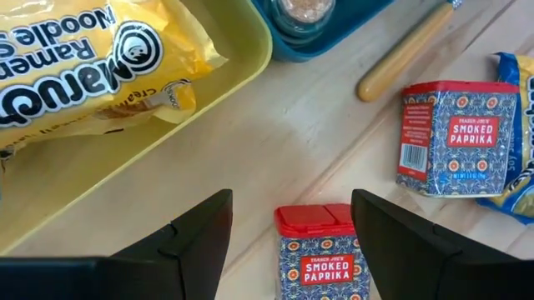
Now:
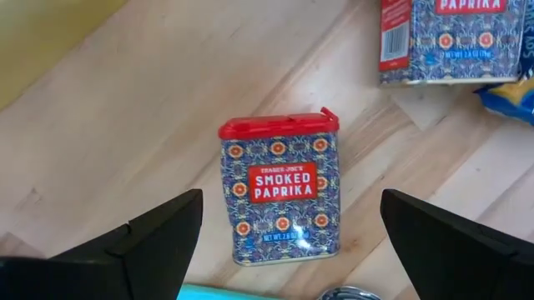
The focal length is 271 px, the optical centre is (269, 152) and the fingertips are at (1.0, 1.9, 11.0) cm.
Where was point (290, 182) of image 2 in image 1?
[333, 268]
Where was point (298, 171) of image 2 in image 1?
[339, 260]
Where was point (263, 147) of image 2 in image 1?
[315, 243]
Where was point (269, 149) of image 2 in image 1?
[320, 245]
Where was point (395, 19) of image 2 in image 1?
[414, 139]
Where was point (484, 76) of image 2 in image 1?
[481, 192]
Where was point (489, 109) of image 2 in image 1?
[480, 205]
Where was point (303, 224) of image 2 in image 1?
out of view
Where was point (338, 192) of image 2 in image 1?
[369, 278]
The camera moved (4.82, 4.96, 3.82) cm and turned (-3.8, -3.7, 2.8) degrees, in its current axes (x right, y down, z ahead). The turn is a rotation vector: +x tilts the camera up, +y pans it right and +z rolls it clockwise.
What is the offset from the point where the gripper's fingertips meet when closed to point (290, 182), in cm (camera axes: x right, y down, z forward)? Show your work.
Match in image 1: (333, 268)
Lens distortion: small
Without the rotation = (333, 268) rotated by (3.8, 3.7, -2.8) degrees = (355, 246)
Disparity in x = 355 - 290 = 65 px
Pixels from centre = 355 - 269 = 86 px
Depth = (focal length * move right - pixels from centre * move ahead) / disparity = (271 * 4.82 - 86 * 3.82) / 65 = (1306.22 - 328.52) / 65 = 977.7 / 65 = 15.0 cm
Right of the camera = (x - centre x) * depth / focal length = (290 - 269) * 15.0 / 271 = 1.2 cm
Down from the camera = (y - centre y) * depth / focal length = (182 - 152) * 15.0 / 271 = 1.7 cm
From the fingertips = (right, down, depth) - fingertips = (1.2, 1.7, 15.0) - (1.0, 1.9, 11.0) = (0.2, -0.2, 4.0) cm
Between the fingers? no
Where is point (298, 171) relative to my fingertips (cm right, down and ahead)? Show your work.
Match in image 1: (339, 260)
Lens distortion: small
Without the rotation = (339, 260) rotated by (3.8, 3.7, -2.8) degrees = (361, 238)
Disparity in y = 238 - 171 = 67 px
Pixels from centre = 238 - 152 = 86 px
Depth = (focal length * move down - pixels from centre * move ahead) / disparity = (271 * 4.96 - 86 * 3.82) / 67 = (1344.16 - 328.52) / 67 = 1015.64 / 67 = 15.2 cm
Right of the camera = (x - centre x) * depth / focal length = (298 - 269) * 15.2 / 271 = 1.6 cm
Down from the camera = (y - centre y) * depth / focal length = (171 - 152) * 15.2 / 271 = 1.1 cm
From the fingertips = (right, down, depth) - fingertips = (1.6, 1.1, 15.2) - (1.0, 1.9, 11.0) = (0.6, -0.8, 4.2) cm
Between the fingers? no
